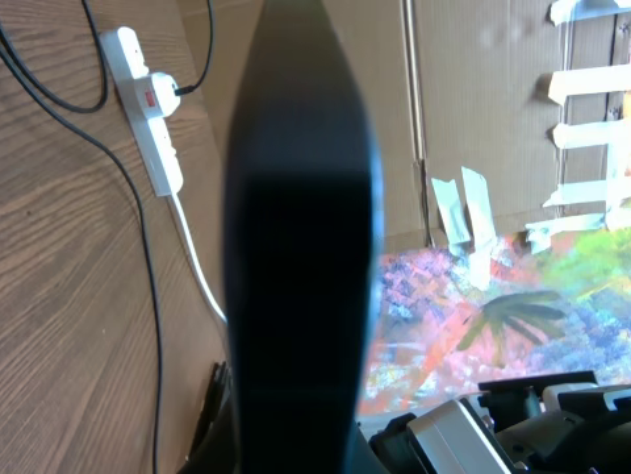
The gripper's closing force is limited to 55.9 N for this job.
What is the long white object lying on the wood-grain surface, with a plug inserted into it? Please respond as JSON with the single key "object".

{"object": "power strip"}

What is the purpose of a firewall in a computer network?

A firewall monitors and filters network traffic in order to block unauthorised access.

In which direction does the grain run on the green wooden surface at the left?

The wood-grain surface is brown, not green.

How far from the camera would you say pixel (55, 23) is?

39.2 cm

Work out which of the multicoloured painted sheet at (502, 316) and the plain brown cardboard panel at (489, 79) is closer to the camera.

The plain brown cardboard panel

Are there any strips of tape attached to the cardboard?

Yes, there are.

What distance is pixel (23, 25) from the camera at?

34.3 cm

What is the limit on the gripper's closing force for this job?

The gripper's closing force is limited to 55.9 N.

